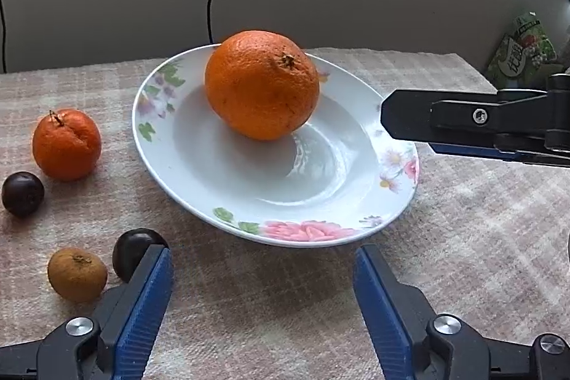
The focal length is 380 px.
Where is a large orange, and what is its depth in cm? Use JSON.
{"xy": [262, 83], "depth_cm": 21.5}
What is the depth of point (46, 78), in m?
0.261
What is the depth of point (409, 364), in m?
0.067
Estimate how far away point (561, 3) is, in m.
0.724
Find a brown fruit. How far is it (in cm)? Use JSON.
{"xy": [77, 274], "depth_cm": 14.4}
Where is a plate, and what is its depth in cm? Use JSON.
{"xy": [337, 180], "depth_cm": 23.9}
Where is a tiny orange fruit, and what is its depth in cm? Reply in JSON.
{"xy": [67, 144], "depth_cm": 18.4}
